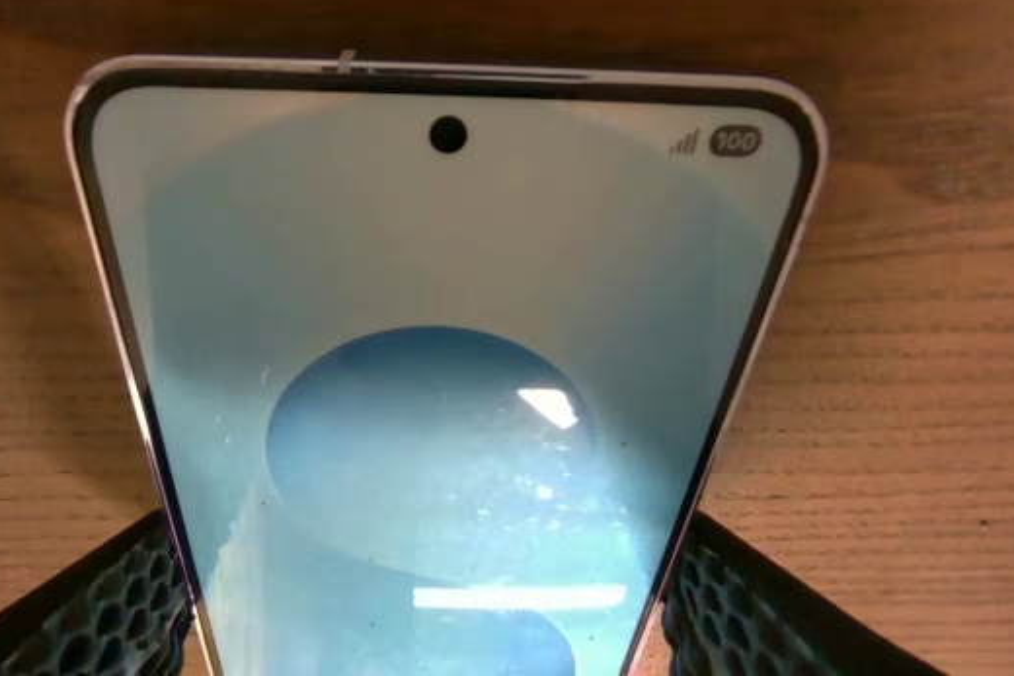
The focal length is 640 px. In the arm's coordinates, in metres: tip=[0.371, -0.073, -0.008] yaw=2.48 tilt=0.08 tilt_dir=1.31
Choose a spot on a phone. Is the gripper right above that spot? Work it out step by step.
Phone: pixel (443, 258)
Spot straight below the gripper: (413, 550)
Error right in the image ≈ 0.003 m
Error up in the image ≈ 0.051 m
Image right, in the arm's axes = (cos(yaw), sin(yaw)) = (cos(2.48), sin(2.48)) = (-0.789, 0.614)
Image up, in the arm's axes = (-sin(yaw), cos(yaw)) = (-0.614, -0.789)
Move = error right × image right + error up × image up = 0.003 × (-0.789, 0.614) + 0.051 × (-0.614, -0.789) = (-0.034, -0.038) m
Target = tip + move = (0.371, -0.073) + (-0.034, -0.038) = (0.337, -0.111) m
Distance to move = √((-0.034)² + (-0.038)²) = 0.051 m
Lined up (within 0.02 m)? 0.051 ≥ 0.02, so no
